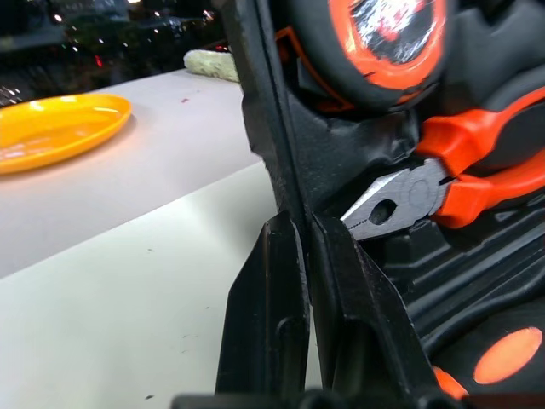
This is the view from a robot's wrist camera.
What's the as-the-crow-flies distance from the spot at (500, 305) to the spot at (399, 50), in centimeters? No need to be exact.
10 cm
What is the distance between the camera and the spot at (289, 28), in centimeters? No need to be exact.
That's 8 cm.
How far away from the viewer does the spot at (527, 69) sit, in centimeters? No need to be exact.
Its depth is about 11 cm.
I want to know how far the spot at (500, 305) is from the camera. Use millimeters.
About 123 mm.
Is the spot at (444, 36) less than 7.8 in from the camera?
Yes.
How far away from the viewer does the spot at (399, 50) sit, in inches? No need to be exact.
It's 4 in away.
